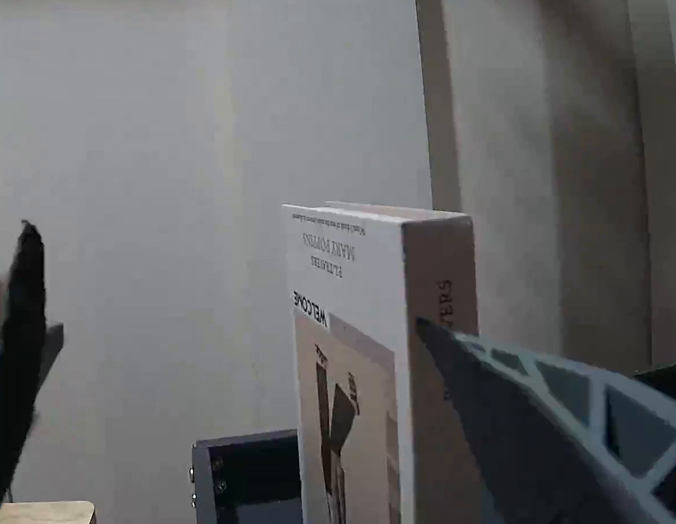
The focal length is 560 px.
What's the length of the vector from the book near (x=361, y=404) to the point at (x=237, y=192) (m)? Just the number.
1.40
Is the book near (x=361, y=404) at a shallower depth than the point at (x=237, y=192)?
Yes
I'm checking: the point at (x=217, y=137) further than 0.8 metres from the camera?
Yes
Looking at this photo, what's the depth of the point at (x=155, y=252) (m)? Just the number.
1.60
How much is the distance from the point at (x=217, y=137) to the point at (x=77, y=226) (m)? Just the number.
0.49
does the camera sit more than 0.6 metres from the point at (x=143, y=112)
Yes
